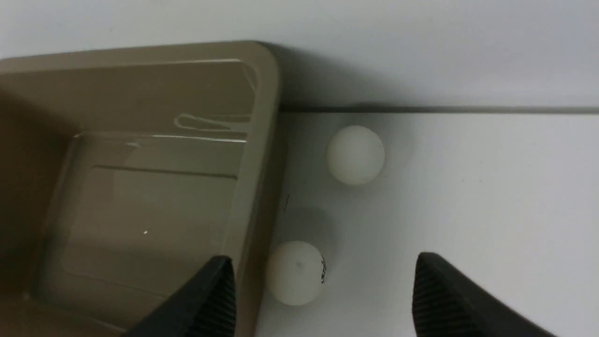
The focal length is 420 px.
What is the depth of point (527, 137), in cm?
27.2
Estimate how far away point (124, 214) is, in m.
0.37
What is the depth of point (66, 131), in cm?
41.4
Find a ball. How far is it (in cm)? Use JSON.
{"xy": [354, 149], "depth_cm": 27.1}
